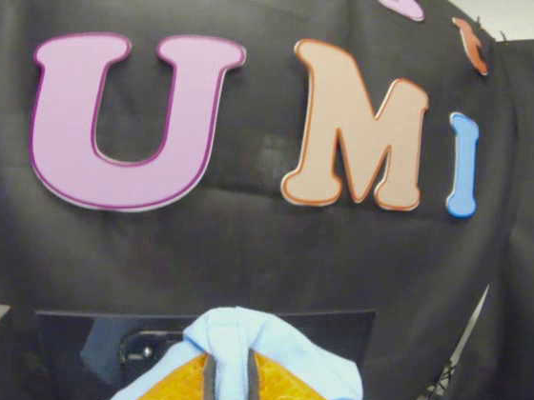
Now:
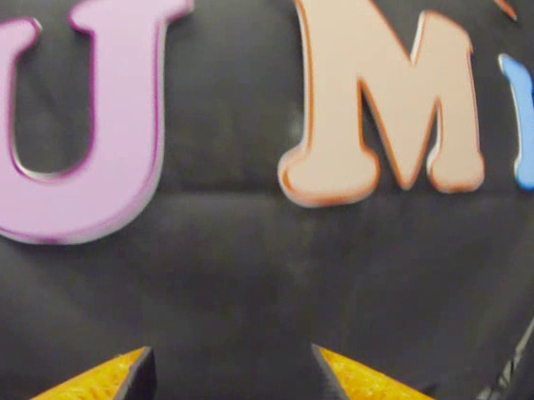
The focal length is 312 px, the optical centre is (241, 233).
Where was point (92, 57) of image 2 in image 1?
[171, 84]
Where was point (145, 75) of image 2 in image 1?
[205, 105]
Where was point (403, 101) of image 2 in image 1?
[365, 146]
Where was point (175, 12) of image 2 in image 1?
[233, 64]
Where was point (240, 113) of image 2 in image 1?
[261, 142]
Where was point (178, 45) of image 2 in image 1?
[230, 86]
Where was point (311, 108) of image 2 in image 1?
[306, 144]
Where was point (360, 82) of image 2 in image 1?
[338, 130]
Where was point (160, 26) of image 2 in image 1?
[222, 72]
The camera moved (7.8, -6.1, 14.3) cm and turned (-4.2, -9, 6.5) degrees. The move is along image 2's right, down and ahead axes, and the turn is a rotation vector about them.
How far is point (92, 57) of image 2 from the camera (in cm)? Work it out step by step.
In image 1: (171, 84)
Lens distortion: too large to triangulate
Depth ≈ 23.7 cm
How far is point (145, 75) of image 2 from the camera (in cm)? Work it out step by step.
In image 1: (205, 105)
Lens distortion: too large to triangulate
Depth ≈ 25.0 cm
